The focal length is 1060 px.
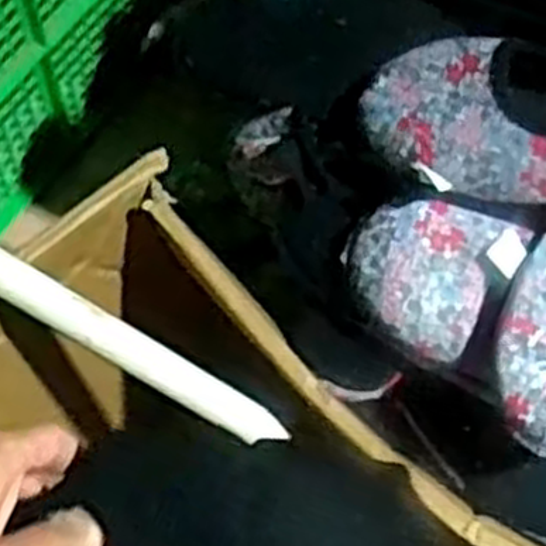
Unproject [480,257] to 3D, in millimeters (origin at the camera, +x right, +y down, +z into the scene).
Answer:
(118, -9, 598)

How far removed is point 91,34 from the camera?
975 mm

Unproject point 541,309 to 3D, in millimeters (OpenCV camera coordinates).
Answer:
(146, 20, 570)

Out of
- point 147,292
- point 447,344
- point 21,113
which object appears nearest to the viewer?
point 447,344

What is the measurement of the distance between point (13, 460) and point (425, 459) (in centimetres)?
33.8

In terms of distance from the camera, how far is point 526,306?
0.569m

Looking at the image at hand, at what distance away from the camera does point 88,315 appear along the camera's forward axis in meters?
0.631

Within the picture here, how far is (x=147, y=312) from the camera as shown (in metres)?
0.781

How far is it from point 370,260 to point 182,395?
13.2 cm

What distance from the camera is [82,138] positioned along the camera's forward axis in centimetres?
103.2

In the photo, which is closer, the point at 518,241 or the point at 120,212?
the point at 518,241

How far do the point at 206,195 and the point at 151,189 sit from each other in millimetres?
204

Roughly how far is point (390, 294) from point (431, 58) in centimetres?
13.8

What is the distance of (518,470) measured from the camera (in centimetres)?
62.5

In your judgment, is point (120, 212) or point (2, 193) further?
point (2, 193)

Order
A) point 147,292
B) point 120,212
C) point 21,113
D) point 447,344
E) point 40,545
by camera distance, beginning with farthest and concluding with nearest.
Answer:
point 21,113
point 147,292
point 120,212
point 447,344
point 40,545

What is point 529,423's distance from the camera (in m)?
0.548

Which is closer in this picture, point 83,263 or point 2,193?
point 83,263

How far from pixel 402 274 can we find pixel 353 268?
0.099 feet

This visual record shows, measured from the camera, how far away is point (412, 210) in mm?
600

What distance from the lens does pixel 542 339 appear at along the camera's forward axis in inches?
22.11

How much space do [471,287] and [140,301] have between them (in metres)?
0.277

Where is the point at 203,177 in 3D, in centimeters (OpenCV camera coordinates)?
(-5.7, -7.9, 88.1)
